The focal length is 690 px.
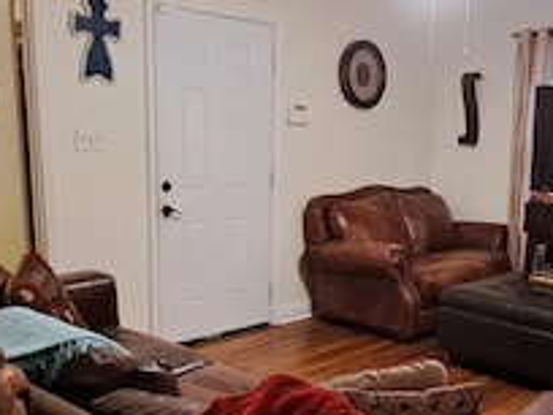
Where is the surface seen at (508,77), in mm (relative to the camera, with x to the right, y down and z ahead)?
(1797, -988, 5218)

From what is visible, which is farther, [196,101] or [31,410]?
[196,101]

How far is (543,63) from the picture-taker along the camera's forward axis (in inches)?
193

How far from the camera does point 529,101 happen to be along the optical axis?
4977 mm

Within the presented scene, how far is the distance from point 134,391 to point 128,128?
2.54m

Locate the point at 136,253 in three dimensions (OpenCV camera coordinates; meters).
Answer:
(-0.75, 0.27, 3.97)

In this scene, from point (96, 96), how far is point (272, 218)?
1.39m

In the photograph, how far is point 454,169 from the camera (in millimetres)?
5546

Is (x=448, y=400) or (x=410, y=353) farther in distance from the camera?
(x=410, y=353)

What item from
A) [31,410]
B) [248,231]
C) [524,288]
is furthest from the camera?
[248,231]

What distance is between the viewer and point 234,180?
4.36 metres

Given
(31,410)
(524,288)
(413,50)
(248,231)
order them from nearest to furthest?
(31,410) < (524,288) < (248,231) < (413,50)

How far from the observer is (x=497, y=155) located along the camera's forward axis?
208 inches

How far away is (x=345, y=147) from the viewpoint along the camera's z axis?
498 cm

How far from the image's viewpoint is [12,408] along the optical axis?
4.06 feet

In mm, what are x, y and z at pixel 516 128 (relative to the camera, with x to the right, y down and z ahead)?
(1816, -583, 5065)

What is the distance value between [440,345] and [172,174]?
1.83 meters

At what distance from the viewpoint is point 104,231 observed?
12.6 feet

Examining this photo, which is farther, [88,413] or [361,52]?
[361,52]

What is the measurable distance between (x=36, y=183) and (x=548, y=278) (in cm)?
271

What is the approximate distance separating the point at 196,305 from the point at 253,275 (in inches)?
17.8

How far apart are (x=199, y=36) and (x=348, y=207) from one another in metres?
1.50

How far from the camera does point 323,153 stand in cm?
484
